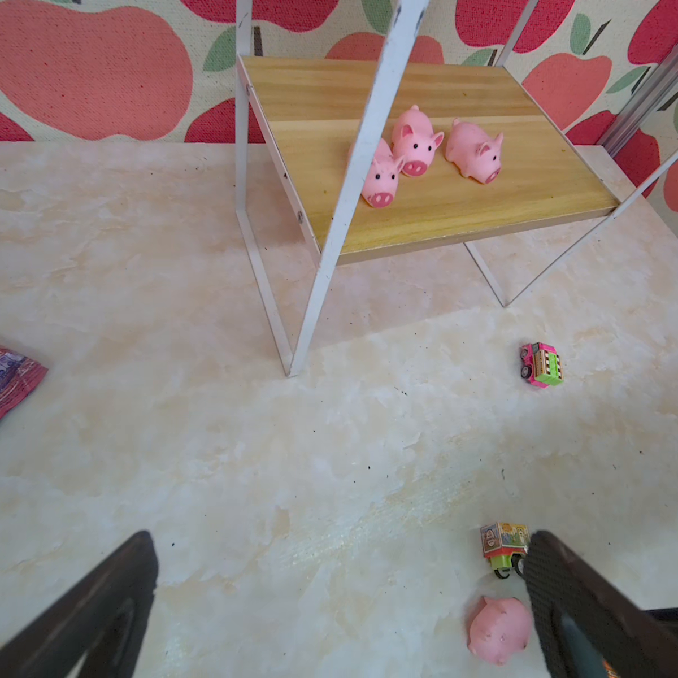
### How much approach distance remains between the fingertips and the pig seen at (500,631), in millimetres? A rough figure will do. Answer in a sentence.
In the pointing direction, the distance still to close between the jaws and the pig seen at (500,631) is 94 mm.

### Compute the x-y correction (end-effector frame, no approach) needed to point the gripper at the small pink toy seen at (473,151). Measure in millimetres. A rough figure will do. Answer in a sentence.
For the TCP to aim directly at the small pink toy seen at (473,151), the required in-plane correction is 102 mm to the right and 72 mm up.

### I need the approach-axis distance from the fingertips to the small pink toy seen at (473,151). Measure in millimetres. A rough figure will do. Answer in a sentence.
Projected onto the approach axis, the distance from the fingertips to the small pink toy seen at (473,151) comes to 248 mm.

### Where does the pig seen at (500,631) lie vertically with respect to the gripper's line of approach, according to the wrist camera, in millimetres? A rough figure will do. Answer in a sentence.
In the wrist view, the vertical jog that puts the tool tip in line with the pig seen at (500,631) is 223 mm down.

